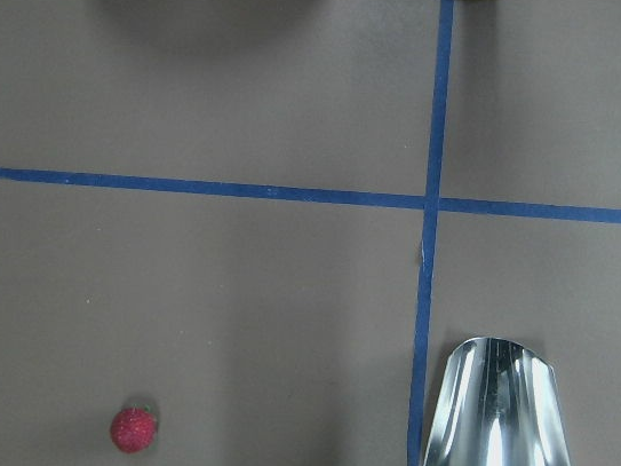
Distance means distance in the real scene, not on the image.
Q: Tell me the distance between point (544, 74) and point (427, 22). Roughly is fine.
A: roughly 96 millimetres
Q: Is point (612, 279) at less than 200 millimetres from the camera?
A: no
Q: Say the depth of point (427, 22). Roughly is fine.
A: 397 millimetres from the camera.
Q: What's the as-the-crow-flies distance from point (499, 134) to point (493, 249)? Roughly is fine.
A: Around 85 millimetres, point to point.
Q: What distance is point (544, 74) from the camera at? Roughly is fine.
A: Looks like 383 millimetres.
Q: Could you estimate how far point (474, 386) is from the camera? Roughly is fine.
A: Around 364 millimetres.
